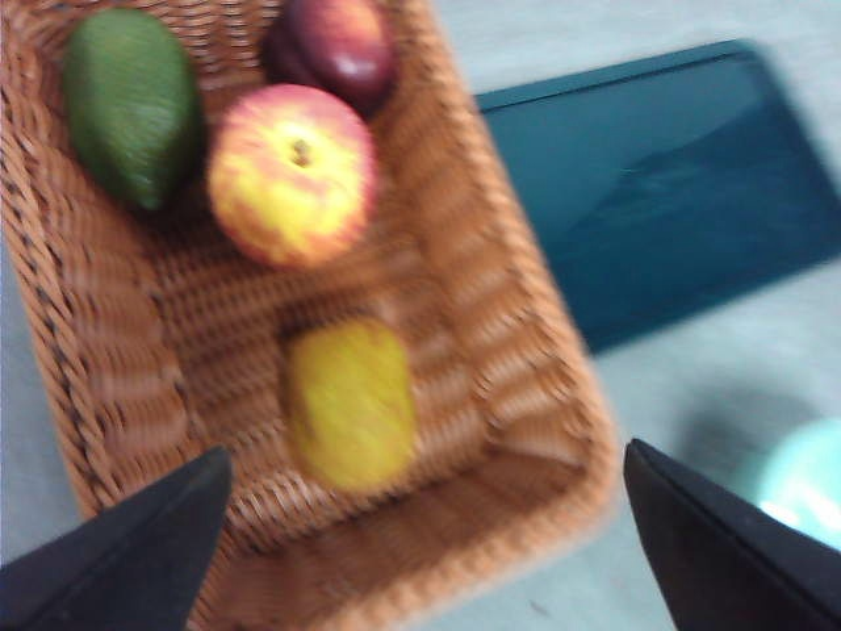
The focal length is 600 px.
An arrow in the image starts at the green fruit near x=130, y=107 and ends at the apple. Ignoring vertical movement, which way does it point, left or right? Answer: right
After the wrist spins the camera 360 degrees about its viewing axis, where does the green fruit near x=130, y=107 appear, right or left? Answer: left
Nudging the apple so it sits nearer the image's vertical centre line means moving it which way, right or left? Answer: right
